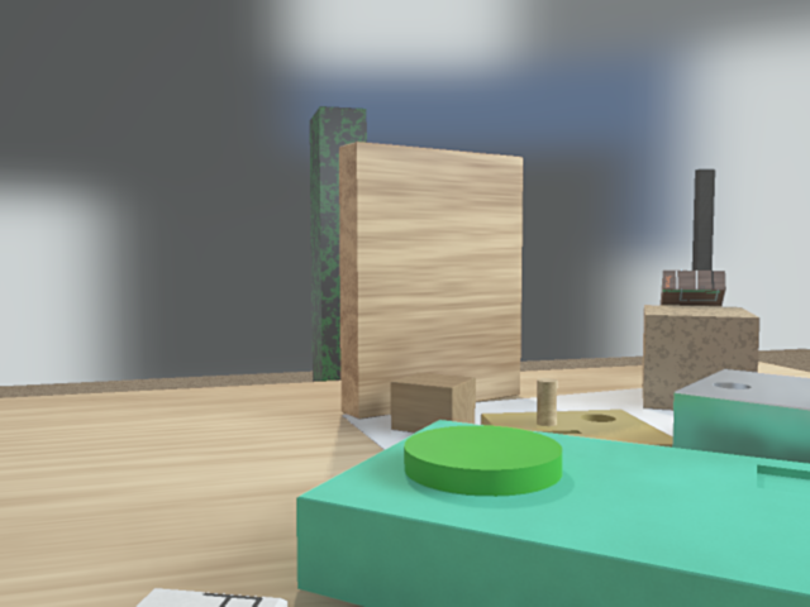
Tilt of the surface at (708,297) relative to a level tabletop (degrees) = 34
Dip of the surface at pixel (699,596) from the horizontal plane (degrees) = 90
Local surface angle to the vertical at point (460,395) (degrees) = 0
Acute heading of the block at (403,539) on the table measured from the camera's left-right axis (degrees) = 27
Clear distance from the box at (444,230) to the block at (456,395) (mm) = 14
